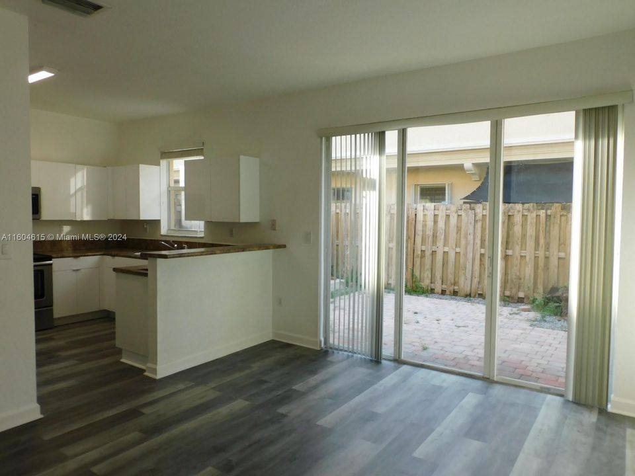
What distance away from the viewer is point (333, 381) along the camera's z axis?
12.3 ft

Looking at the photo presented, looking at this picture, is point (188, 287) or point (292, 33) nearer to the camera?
point (292, 33)

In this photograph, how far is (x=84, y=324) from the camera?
17.9 ft

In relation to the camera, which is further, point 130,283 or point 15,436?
point 130,283

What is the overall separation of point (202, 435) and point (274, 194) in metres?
2.72

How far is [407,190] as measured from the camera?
4.12 meters

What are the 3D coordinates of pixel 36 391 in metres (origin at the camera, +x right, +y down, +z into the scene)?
(-1.89, 1.03, 3.03)

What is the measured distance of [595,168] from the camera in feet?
10.5

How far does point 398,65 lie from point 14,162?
2926 millimetres

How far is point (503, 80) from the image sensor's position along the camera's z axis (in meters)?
3.52

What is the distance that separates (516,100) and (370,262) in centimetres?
184

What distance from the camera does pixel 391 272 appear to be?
4227 millimetres

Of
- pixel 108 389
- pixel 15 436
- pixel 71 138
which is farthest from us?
pixel 71 138

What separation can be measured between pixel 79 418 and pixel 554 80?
4076mm

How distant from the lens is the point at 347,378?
3.80 meters

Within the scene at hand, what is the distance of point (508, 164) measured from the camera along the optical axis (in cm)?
362

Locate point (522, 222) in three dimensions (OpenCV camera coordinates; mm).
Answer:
(1622, -123, 3580)

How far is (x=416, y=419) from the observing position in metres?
3.04

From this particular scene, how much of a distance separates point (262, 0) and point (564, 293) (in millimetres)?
2962

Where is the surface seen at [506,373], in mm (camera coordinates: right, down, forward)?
(1545, 1107, 3695)

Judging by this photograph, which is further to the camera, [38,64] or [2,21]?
[38,64]

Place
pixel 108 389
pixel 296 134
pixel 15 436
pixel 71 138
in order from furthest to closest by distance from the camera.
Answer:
pixel 71 138, pixel 296 134, pixel 108 389, pixel 15 436

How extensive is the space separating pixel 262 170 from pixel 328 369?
7.44 ft
